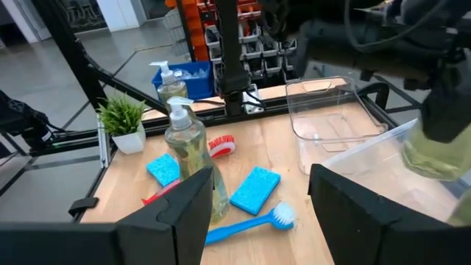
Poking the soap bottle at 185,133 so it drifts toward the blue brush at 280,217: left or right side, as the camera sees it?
Left
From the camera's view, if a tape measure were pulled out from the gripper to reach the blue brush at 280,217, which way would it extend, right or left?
Right
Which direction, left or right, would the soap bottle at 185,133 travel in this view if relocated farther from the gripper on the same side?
Left
